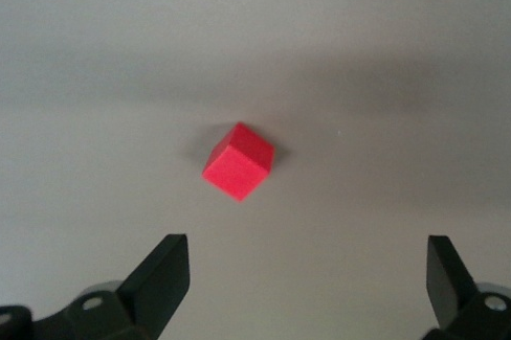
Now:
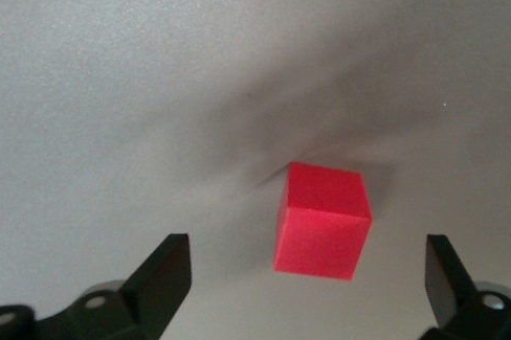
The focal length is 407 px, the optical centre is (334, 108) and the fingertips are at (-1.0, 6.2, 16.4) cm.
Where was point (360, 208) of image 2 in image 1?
[265, 165]
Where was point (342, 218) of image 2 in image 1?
[253, 166]
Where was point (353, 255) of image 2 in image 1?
[248, 189]
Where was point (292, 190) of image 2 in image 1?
[234, 138]
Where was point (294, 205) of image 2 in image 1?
[233, 147]
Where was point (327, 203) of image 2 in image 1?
[250, 154]
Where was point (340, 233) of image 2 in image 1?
[247, 173]
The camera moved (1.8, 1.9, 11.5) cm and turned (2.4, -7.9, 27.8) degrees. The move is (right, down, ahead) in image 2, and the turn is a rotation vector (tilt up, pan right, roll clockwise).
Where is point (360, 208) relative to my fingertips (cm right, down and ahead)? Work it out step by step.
Match in image 1: (265, 165)
Lens distortion: too large to triangulate
Estimated depth ~ 17.0 cm
Right of the camera = (x - centre x) * depth / focal length = (360 - 334) * 17.0 / 407 = 1.1 cm
Down from the camera = (y - centre y) * depth / focal length = (208 - 108) * 17.0 / 407 = 4.2 cm
From the fingertips = (right, down, depth) - fingertips = (1.1, 4.2, 17.0) - (-1.0, 6.2, 16.4) = (2.1, -2.0, 0.6) cm
Between the fingers? no
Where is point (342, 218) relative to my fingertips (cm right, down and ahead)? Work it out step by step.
Match in image 1: (253, 166)
Lens distortion: small
Without the rotation = (253, 166) rotated by (-2.4, 7.9, -27.8) degrees = (348, 200)
Shift in y = 200 - 218 = -18 px
Pixels from centre = 200 - 108 = 92 px
Depth = (focal length * move down - pixels from centre * move ahead) / shift = (407 * 1.9 - 92 * 11.5) / (-18) = (773.3 - 1058) / (-18) = -284.7 / (-18) = 15.8 cm
Right of the camera = (x - centre x) * depth / focal length = (342 - 334) * 15.8 / 407 = 0.3 cm
Down from the camera = (y - centre y) * depth / focal length = (218 - 108) * 15.8 / 407 = 4.3 cm
From the fingertips = (right, down, depth) - fingertips = (0.3, 4.3, 15.8) - (-1.0, 6.2, 16.4) = (1.3, -1.9, -0.6) cm
Between the fingers? no
